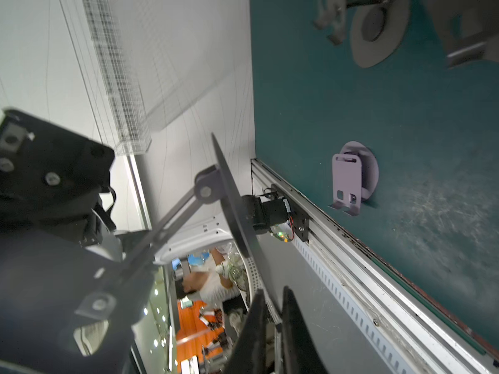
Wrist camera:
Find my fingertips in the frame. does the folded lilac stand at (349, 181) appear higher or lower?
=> higher
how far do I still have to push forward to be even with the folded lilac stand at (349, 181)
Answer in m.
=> 0.22
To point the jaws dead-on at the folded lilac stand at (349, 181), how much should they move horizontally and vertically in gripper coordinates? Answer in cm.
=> right: 11; down: 5
